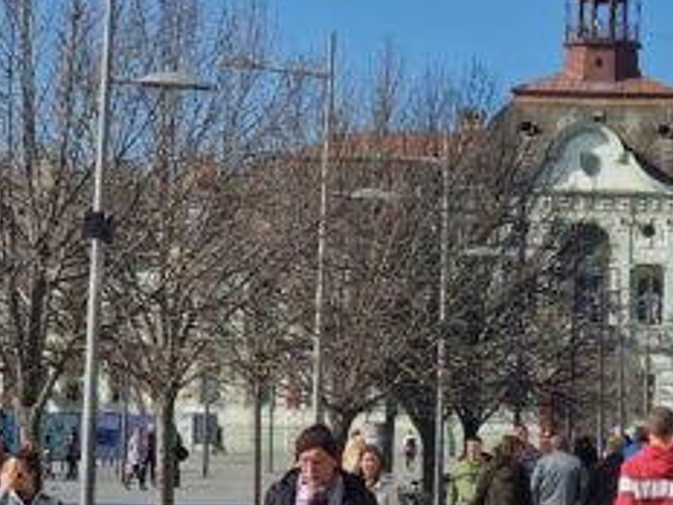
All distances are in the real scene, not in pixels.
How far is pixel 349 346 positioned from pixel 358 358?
0.26m

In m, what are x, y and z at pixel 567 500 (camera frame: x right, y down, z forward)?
(2.49, 2.68, 32.86)

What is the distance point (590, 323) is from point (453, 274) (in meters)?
12.4

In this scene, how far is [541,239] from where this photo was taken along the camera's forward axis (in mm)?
64891

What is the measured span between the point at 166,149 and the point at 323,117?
360 inches

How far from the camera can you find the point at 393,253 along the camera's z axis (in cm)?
5165

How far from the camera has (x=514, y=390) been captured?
60.0 meters

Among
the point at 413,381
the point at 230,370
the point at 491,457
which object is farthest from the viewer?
the point at 413,381

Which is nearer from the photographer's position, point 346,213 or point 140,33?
point 140,33

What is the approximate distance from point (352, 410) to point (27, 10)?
854 inches

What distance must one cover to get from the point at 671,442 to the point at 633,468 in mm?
424

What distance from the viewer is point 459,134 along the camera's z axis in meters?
59.2

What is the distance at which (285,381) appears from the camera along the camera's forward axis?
1932 inches

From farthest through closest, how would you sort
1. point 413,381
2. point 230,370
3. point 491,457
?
point 413,381, point 230,370, point 491,457

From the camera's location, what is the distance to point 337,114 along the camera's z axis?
52.3 metres

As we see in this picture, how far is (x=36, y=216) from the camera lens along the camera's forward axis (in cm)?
2861

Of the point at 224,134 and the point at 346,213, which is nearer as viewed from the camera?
the point at 224,134

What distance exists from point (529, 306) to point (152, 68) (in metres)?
27.8

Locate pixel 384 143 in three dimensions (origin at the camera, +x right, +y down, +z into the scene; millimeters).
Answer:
(878, -1991, 56017)

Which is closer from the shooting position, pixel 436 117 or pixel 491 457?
pixel 491 457

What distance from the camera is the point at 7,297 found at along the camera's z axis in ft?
95.6

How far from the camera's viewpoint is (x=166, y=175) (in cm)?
3422

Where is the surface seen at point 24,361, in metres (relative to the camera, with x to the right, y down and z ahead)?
(-2.91, 1.02, 28.60)
